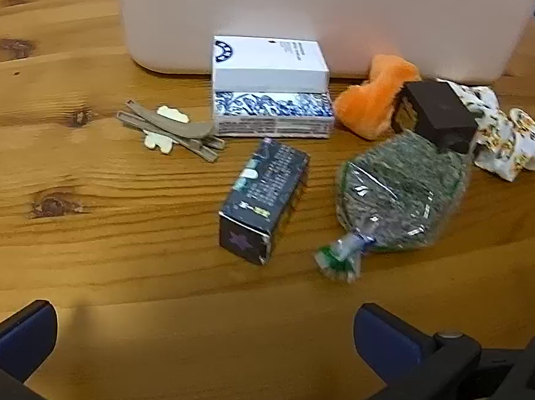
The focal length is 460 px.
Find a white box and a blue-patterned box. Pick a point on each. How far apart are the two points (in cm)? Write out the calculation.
White box: at (245, 63), depth ≈ 22.8 cm
Blue-patterned box: at (282, 114), depth ≈ 23.2 cm
Gap across the image ≈ 3.3 cm
Depth gap = 23.2 − 22.8 = 0.4 cm
Total distance = √(gap across the image² + depth gap²) = √(3.3² + 0.4²) = 3.3 cm
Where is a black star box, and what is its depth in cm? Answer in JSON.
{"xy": [255, 210], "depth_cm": 18.7}
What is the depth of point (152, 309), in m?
0.184
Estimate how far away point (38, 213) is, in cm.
21.4
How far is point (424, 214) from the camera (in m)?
0.190
